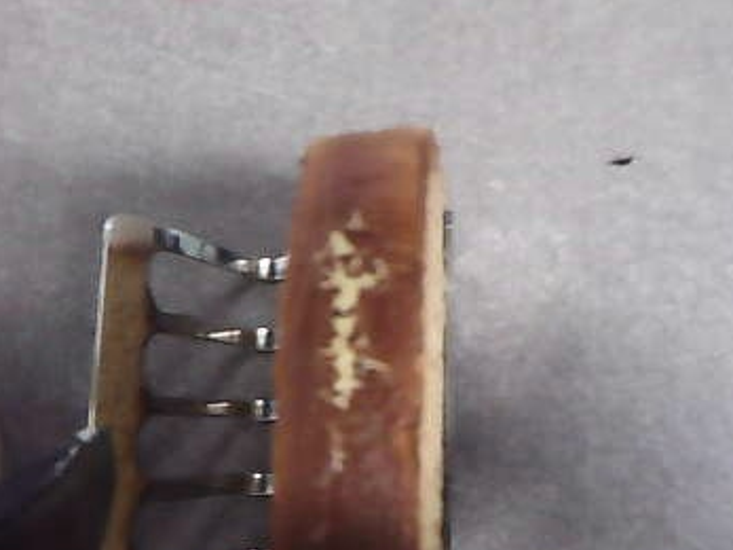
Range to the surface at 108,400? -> The surface at 108,400 sits about 20.5 centimetres away.
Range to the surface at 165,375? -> The surface at 165,375 sits about 27.0 centimetres away.
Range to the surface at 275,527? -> The surface at 275,527 sits about 10.9 centimetres away.
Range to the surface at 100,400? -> The surface at 100,400 sits about 20.2 centimetres away.
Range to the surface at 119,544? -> The surface at 119,544 sits about 21.3 centimetres away.
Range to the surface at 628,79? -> The surface at 628,79 sits about 25.2 centimetres away.
